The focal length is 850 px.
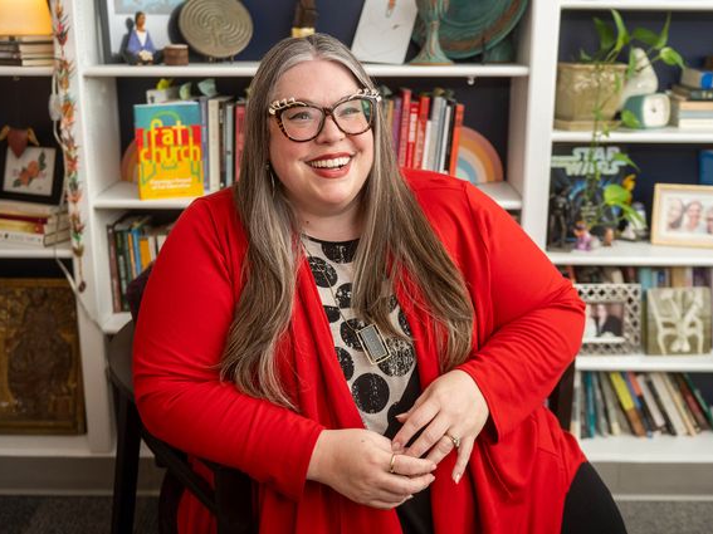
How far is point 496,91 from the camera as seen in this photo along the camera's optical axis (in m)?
2.61

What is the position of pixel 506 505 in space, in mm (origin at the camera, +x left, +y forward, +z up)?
(-269, 1537, -429)

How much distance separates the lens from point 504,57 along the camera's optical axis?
96.9 inches

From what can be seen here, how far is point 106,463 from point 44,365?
36 cm

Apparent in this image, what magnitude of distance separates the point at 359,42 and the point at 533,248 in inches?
40.8

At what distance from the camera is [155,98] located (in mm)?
2338

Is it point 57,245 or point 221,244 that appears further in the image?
point 57,245

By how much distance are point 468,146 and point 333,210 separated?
3.61 ft

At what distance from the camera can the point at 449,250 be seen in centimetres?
164

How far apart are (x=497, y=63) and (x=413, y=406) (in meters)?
1.27

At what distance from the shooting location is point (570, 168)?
251 cm

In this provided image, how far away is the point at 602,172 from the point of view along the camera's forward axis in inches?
101

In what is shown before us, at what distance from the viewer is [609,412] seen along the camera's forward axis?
2.64 meters

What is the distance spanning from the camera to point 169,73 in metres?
2.27

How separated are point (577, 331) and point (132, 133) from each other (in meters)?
1.56

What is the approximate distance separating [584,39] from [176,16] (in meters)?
1.20

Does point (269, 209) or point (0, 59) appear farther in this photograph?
point (0, 59)

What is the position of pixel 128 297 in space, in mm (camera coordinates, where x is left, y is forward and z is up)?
(474, 1775, -63)

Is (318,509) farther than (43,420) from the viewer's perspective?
No

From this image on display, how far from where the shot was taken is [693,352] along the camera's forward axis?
2.55m

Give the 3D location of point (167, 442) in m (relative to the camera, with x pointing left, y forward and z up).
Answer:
(0.33, 1.50, -0.31)
